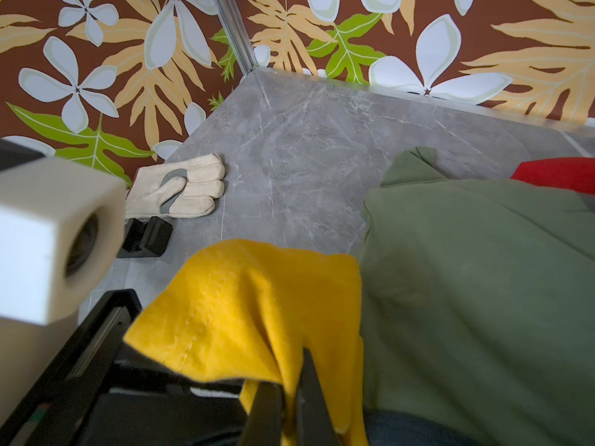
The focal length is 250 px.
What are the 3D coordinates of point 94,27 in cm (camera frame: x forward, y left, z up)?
(43.5, 37.3, 33.6)

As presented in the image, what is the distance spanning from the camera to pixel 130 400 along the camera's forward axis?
0.271 ft

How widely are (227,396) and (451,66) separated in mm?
513

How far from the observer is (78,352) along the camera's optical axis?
0.315 feet

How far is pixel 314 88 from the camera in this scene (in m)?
0.543

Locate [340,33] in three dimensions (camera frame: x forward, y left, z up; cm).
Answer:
(48.4, -8.1, 34.1)

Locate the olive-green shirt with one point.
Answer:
[499, 289]

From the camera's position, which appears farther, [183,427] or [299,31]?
[299,31]

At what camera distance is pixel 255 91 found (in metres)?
0.603

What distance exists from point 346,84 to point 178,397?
1.887 ft

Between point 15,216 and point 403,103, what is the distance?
51.0cm

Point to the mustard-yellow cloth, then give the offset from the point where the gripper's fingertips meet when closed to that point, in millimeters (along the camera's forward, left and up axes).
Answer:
[256,301], offset (-4, 9, 23)

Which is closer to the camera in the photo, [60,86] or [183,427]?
[183,427]

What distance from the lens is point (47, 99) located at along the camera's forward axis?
0.423 m

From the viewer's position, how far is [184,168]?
0.521 meters

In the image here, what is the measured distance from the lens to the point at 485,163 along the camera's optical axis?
14.09 inches

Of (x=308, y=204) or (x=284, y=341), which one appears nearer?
(x=284, y=341)

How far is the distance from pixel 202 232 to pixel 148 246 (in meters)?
0.091

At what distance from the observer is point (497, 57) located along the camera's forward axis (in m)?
0.370
